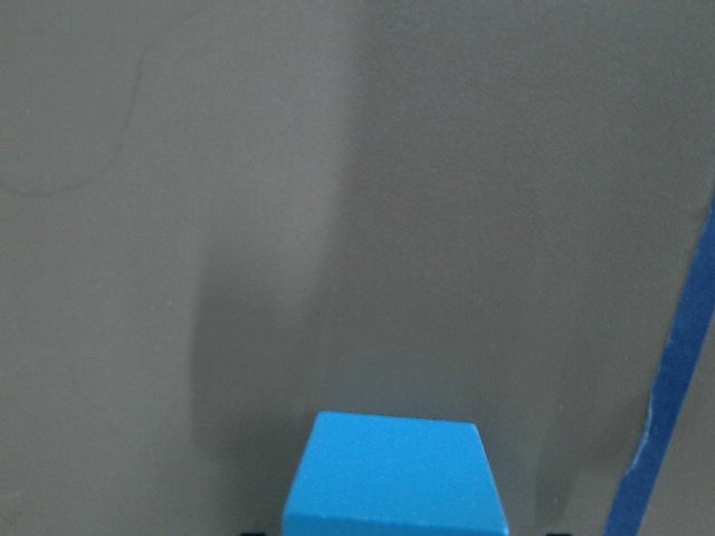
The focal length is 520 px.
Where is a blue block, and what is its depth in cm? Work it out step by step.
Location: (375, 475)
Edges: (297, 474), (491, 474)
Span in pixels = 491 - 297 = 194 px
Real span ≈ 4.7 cm
Distance = focal length × real span / span in pixels = 520 × 4.7 / 194 = 12.6 cm
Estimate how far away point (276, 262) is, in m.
0.15
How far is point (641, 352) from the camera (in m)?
0.15
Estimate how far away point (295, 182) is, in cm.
15.0
